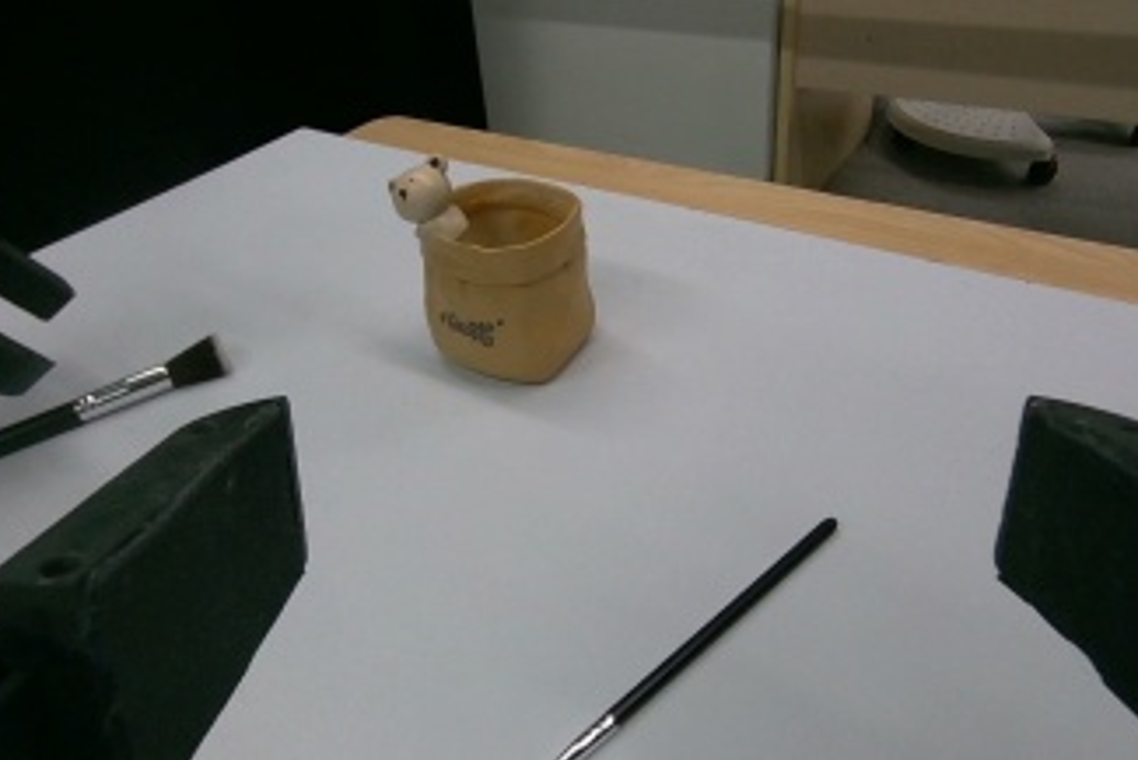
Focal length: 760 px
Tell me whether the tan pouch-like cup at x=512, y=309 is left or right of the thin black makeup brush handle at x=57, y=422 in the image. -> Right.
Is the tan pouch-like cup at x=512, y=309 thinner than 50mm across? -> No.
